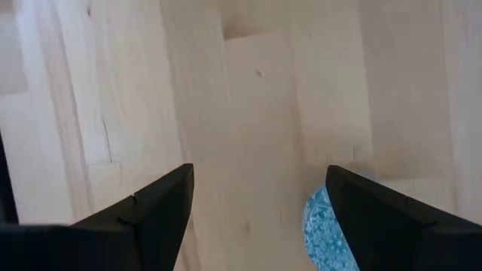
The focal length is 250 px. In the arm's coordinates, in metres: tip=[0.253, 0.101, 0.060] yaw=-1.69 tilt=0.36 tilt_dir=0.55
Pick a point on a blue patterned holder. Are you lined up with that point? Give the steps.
Blue patterned holder: at (330, 254)
Where the gripper would land: (276, 152)
Offset right in the image ≈ 0.036 m
Offset up in the image ≈ -0.053 m
Image right, in the arm's axes = (cos(yaw), sin(yaw)) = (cos(-1.69), sin(-1.69)) = (-0.119, -0.993)
Image up, in the arm's axes = (-sin(yaw), cos(yaw)) = (0.993, -0.119)
Move = offset right × image right + offset up × image up = 0.036 × (-0.119, -0.993) + (-0.053) × (0.993, -0.119) = (-0.057, -0.029) m
Goal = tip + move = (0.253, 0.101) + (-0.057, -0.029) = (0.196, 0.072) m
Distance to move = √((-0.057)² + (-0.029)²) = 0.064 m
Lined up (within 0.02 m)? 0.064 ≥ 0.02, so no
